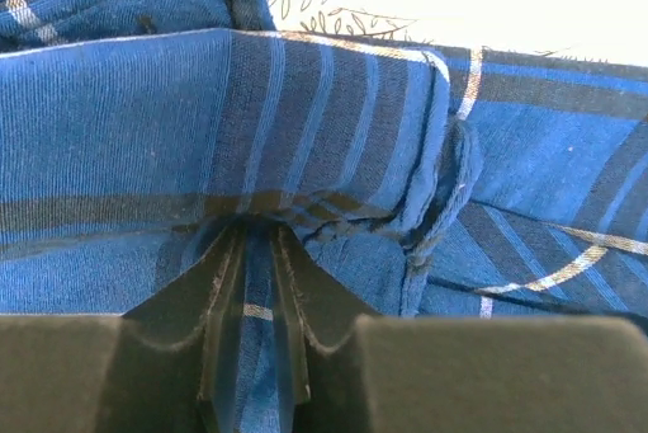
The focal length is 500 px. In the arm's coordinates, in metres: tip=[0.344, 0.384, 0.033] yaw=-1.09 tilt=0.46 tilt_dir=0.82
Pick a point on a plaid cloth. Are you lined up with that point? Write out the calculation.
Plaid cloth: at (60, 144)
Going straight down, the gripper lands at: (257, 232)
Gap right in the image ≈ -0.037 m
Gap up in the image ≈ 0.039 m
Image right, in the arm's axes = (cos(yaw), sin(yaw)) = (cos(-1.09), sin(-1.09)) = (0.462, -0.887)
Image up, in the arm's axes = (-sin(yaw), cos(yaw)) = (0.887, 0.462)
Move = gap right * image right + gap up * image up = -0.037 * (0.462, -0.887) + 0.039 * (0.887, 0.462) = (0.017, 0.051) m
Target = tip + move = (0.344, 0.384) + (0.017, 0.051) = (0.361, 0.435) m
Distance to move = sqrt(0.017^2 + 0.051^2) = 0.054 m
Lined up (within 0.02 m)? 0.054 >= 0.02, so no
